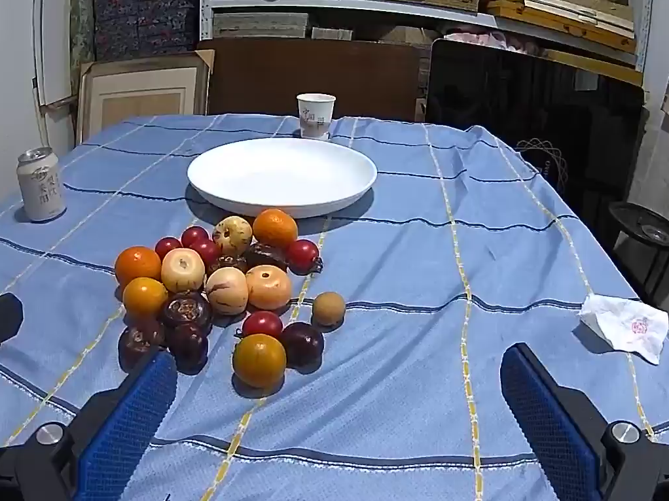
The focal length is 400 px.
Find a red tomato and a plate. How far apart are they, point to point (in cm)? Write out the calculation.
Red tomato: pixel (260, 322), depth ~ 29.8 cm
Plate: pixel (300, 177), depth ~ 58.7 cm
Gap across the image ~ 15.1 cm
Depth gap = 58.7 - 29.8 = 28.9 cm
Total distance = sqrt(gap across the image**2 + depth gap**2) = sqrt(15.1**2 + 28.9**2) = 32.6 cm
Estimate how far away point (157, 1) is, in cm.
143.2
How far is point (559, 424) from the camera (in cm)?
7.3
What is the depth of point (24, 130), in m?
1.235
